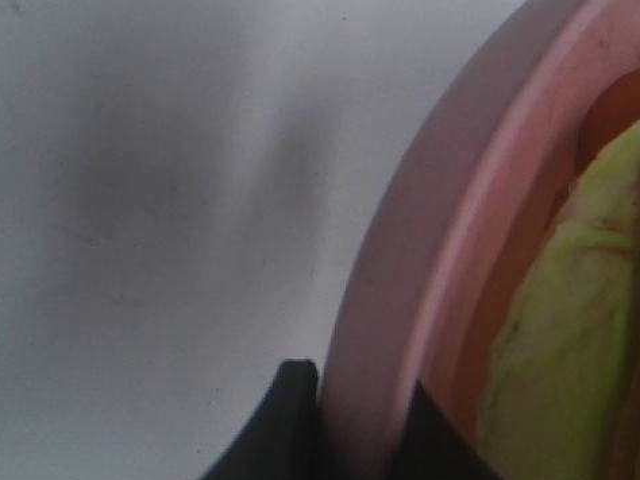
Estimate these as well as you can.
Question: Please report the distance between the lens and the spot at pixel 146,46. Round it. Reply in plain English.
Answer: Seen from the camera, the spot at pixel 146,46 lies at a depth of 9 inches.

Question: What depth does the camera see the spot at pixel 137,135 at? Round it. Reply in plain English.
Answer: In this image, the depth of the spot at pixel 137,135 is roughly 9 inches.

Question: the camera and the spot at pixel 103,97 more than 4.8 inches apart? Yes or no?
Answer: yes

Question: Could you estimate how far the spot at pixel 554,357 is from the camera? Round it. Reply in plain English.
Answer: In camera coordinates, the spot at pixel 554,357 has a depth of 6 inches.

Question: Between the spot at pixel 405,455 and the spot at pixel 316,252, which is at greater depth? Reply in plain English.
Answer: Of the pair the spot at pixel 405,455 and the spot at pixel 316,252, the one farther out is the spot at pixel 316,252.

Question: In this picture, how far from the camera is the spot at pixel 101,263? Round it. Reply in plain English.
Answer: From the viewpoint of this photo, the spot at pixel 101,263 is 9 inches away.

Question: How far is the spot at pixel 101,263 from the spot at pixel 554,357? Round it. Reply in plain English.
Answer: distance from the spot at pixel 101,263 to the spot at pixel 554,357 is roughly 6 inches

Question: What distance is there between the spot at pixel 405,455 and the spot at pixel 316,252? Round it. Reply in plain English.
Answer: In the real scene, the spot at pixel 405,455 and the spot at pixel 316,252 are separated by 7 inches, point to point.

